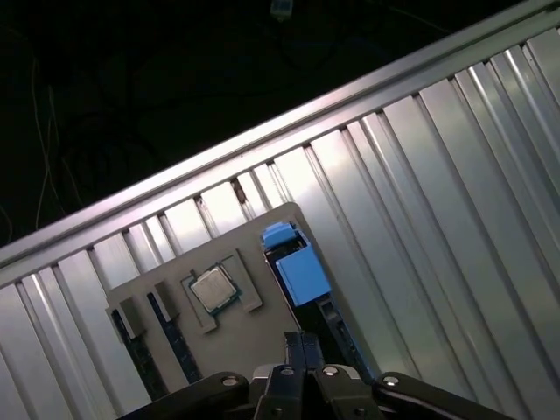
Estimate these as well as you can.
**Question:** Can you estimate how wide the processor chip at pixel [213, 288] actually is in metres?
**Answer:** 0.033

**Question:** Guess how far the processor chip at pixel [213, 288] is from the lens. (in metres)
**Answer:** 0.318

